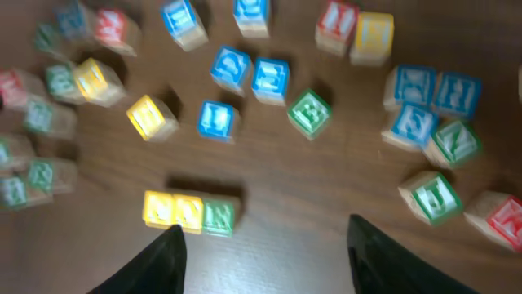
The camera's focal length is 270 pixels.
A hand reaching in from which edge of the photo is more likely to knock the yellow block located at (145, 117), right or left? left
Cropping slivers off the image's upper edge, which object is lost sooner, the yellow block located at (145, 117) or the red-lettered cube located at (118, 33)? the red-lettered cube
